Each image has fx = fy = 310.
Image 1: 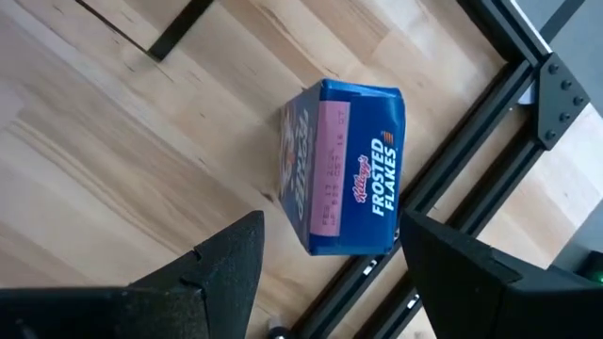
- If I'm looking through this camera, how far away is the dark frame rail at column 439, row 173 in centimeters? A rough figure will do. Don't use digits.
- twenty-six centimetres
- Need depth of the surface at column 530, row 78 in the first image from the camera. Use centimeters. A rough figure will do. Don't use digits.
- twenty-six centimetres
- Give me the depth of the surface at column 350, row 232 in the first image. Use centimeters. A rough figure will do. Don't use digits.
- thirteen centimetres
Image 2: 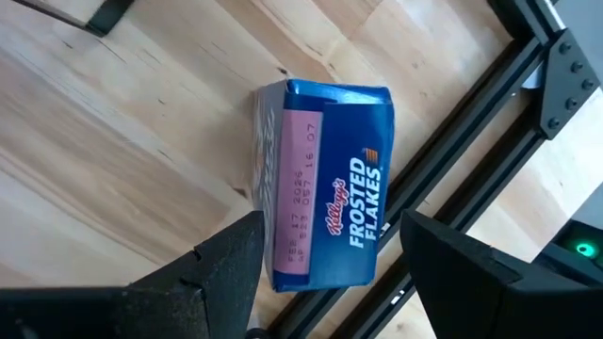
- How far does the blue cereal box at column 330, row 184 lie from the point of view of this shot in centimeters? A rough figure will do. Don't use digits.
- ten centimetres
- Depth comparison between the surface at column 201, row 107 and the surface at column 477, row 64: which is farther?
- the surface at column 477, row 64
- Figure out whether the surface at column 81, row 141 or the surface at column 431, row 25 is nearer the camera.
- the surface at column 81, row 141
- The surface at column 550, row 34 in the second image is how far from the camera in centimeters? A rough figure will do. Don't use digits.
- twenty-three centimetres
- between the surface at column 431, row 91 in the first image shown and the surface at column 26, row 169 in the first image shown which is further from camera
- the surface at column 431, row 91 in the first image shown
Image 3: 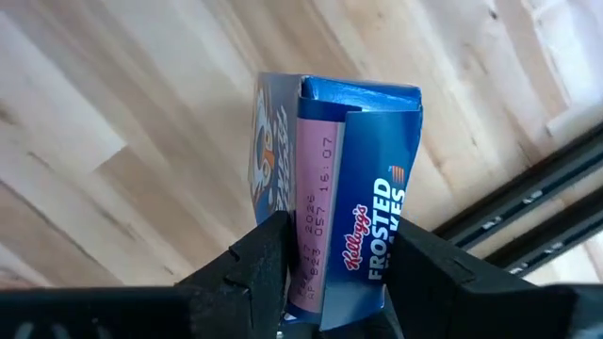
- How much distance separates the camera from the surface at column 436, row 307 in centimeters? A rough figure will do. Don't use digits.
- six centimetres
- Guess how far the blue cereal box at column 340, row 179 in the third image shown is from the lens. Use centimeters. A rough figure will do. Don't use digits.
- eight centimetres
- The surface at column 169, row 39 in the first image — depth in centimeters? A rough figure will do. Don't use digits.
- twenty-one centimetres
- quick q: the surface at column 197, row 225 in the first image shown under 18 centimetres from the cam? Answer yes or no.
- no
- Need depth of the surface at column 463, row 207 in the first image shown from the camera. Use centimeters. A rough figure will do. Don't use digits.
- twenty-eight centimetres
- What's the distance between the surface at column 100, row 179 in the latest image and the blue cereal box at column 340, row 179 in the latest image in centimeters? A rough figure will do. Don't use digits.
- twenty-two centimetres
